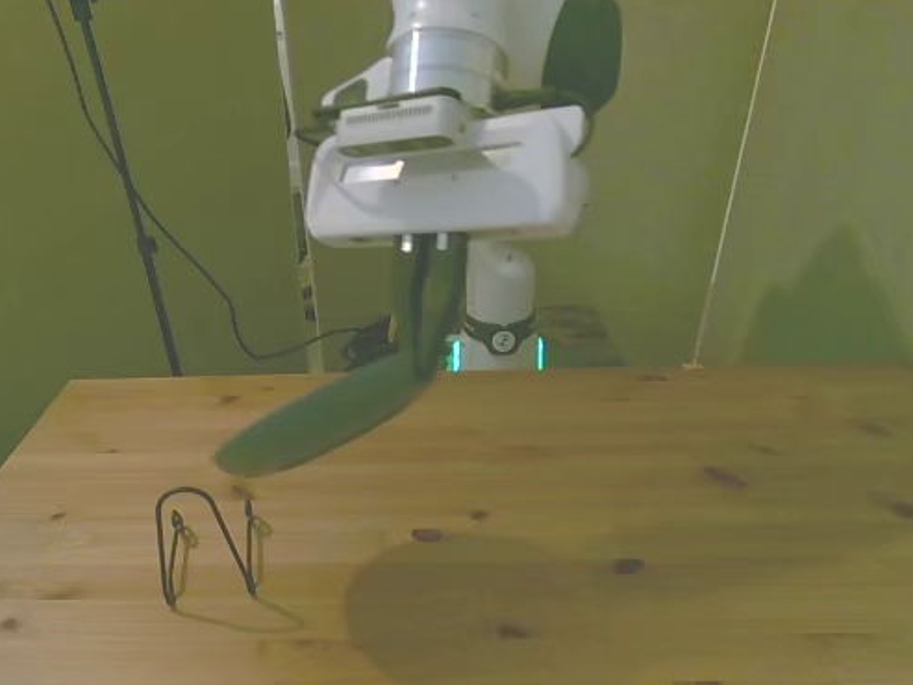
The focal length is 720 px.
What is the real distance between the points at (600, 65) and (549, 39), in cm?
4.4
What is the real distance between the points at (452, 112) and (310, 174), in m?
0.117
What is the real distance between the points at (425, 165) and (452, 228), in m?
0.048
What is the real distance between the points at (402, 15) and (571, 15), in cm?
13.9
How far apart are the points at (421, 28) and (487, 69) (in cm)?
5.1
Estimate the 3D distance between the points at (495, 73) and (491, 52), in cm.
1.3
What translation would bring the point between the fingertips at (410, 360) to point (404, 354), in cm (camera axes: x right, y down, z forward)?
-0.4, -0.3, -1.0
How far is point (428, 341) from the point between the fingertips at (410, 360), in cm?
1.8
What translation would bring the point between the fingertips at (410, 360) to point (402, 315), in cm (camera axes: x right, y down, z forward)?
-0.5, -3.0, -0.7
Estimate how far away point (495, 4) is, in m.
0.483
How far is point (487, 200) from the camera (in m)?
0.464
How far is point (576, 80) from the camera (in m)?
0.544
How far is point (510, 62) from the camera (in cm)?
54.9
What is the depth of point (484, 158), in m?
0.468
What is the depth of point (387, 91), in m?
0.482
